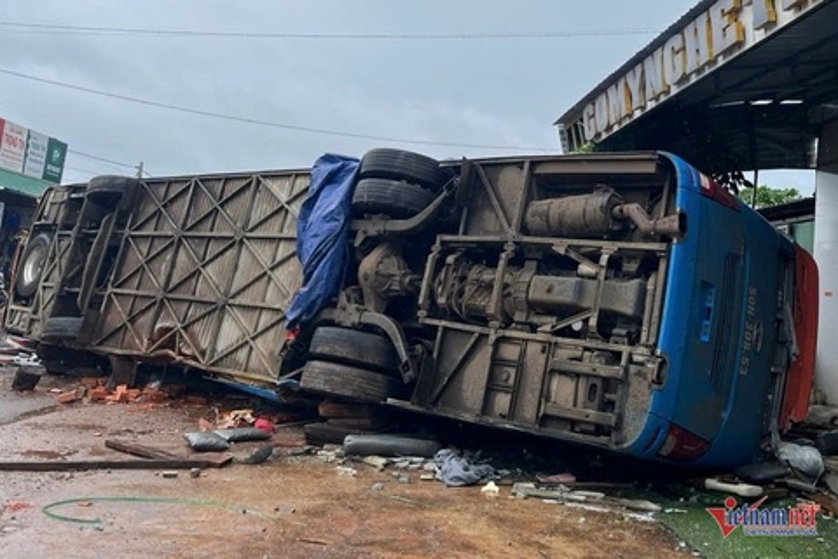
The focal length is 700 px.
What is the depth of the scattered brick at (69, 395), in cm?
782.8
